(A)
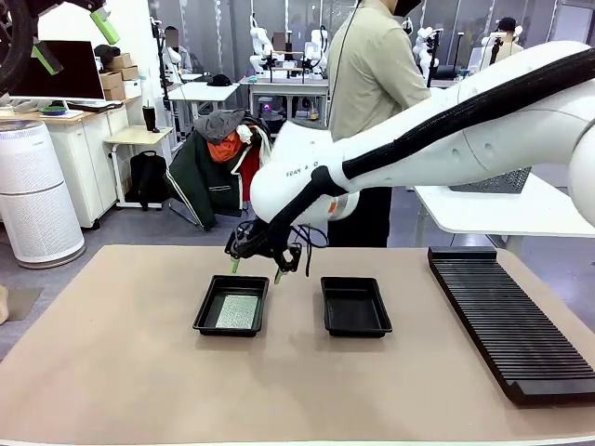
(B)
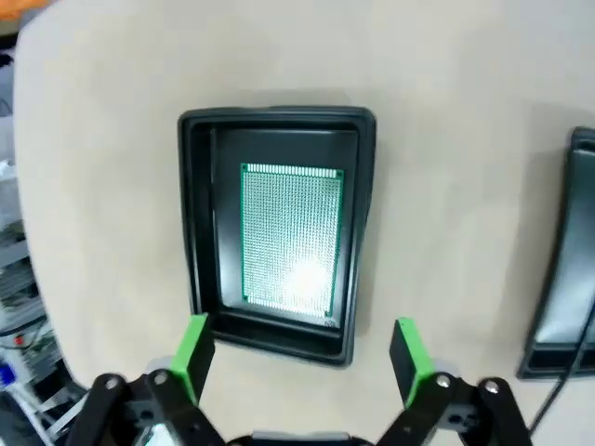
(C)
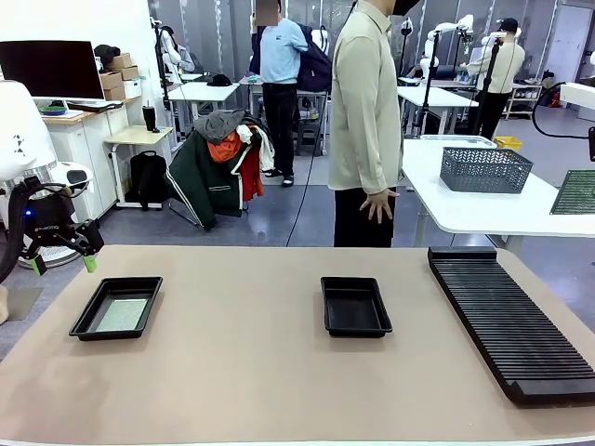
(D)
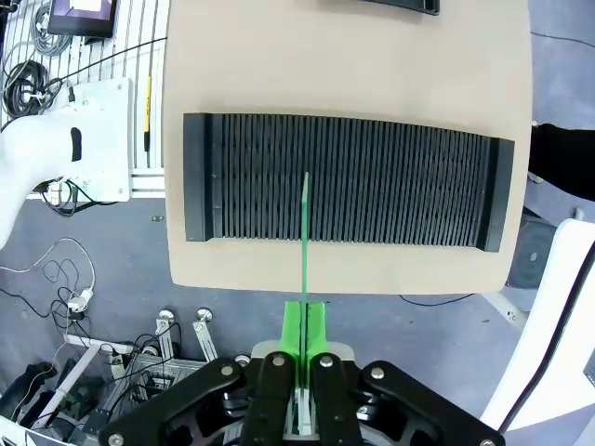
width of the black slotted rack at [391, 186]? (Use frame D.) Roughly 178 millimeters.
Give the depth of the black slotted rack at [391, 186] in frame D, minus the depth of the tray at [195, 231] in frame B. 212 millimeters.
